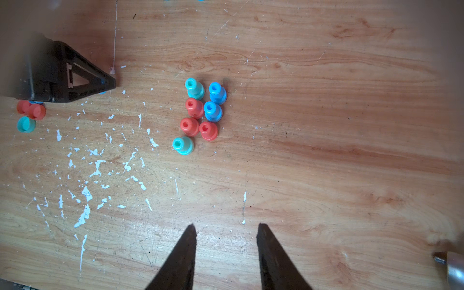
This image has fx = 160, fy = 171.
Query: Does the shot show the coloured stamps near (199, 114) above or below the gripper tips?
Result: Above
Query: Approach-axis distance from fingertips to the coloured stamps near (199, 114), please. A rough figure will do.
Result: 17 cm
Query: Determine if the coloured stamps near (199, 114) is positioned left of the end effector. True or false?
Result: True
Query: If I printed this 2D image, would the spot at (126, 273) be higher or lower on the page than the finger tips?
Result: Lower
